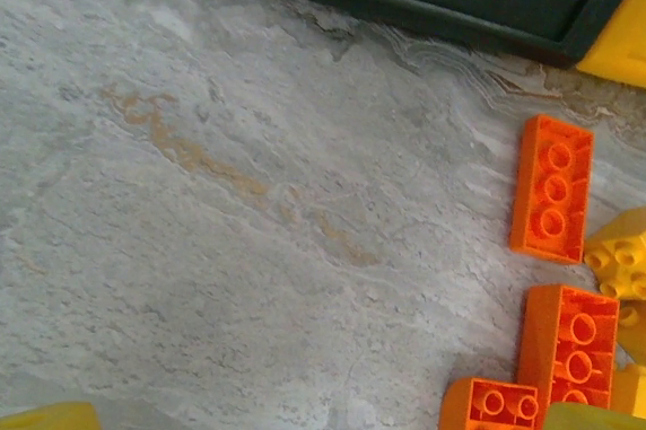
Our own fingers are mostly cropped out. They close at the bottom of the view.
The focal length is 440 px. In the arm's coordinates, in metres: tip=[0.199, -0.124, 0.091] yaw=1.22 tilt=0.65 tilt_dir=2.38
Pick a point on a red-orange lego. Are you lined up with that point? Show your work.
Red-orange lego: at (555, 159)
Spot straight below the gripper: (260, 382)
Error right in the picture ~ 0.135 m
Error up in the picture ~ 0.097 m
Picture right, in the arm's axes = (cos(yaw), sin(yaw)) = (cos(1.22), sin(1.22)) = (0.344, 0.939)
Picture up, in the arm's axes = (-sin(yaw), cos(yaw)) = (-0.939, 0.344)
Move = error right * picture right + error up * picture up = 0.135 * (0.344, 0.939) + 0.097 * (-0.939, 0.344) = (-0.045, 0.160) m
New position = tip + move = (0.199, -0.124) + (-0.045, 0.160) = (0.154, 0.036) m
Distance to move = sqrt((-0.045)**2 + 0.160**2) = 0.166 m
Lined up (within 0.02 m)? 0.166 >= 0.02, so no
